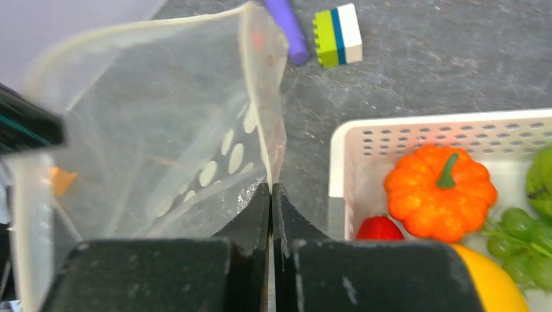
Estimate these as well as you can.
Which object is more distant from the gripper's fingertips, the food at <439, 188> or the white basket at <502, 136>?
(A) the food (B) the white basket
(B)
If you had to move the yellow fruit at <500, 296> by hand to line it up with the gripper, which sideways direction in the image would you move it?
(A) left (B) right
(A)
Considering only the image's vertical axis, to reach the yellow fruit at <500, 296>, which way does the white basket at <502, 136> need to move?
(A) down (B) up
(A)
